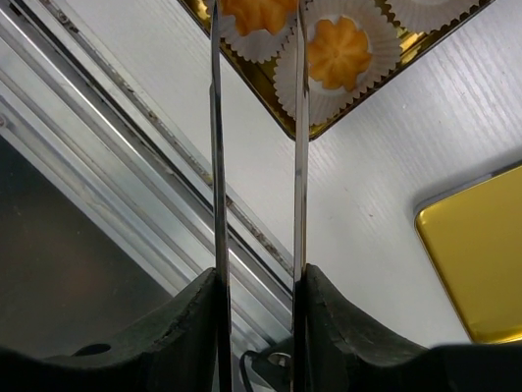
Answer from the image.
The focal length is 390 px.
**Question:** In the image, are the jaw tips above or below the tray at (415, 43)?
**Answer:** Below.

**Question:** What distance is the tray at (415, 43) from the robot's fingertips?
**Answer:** 16.2 cm.

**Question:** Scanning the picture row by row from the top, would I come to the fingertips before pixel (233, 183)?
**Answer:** No.

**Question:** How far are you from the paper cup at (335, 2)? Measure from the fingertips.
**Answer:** 17.0 cm.

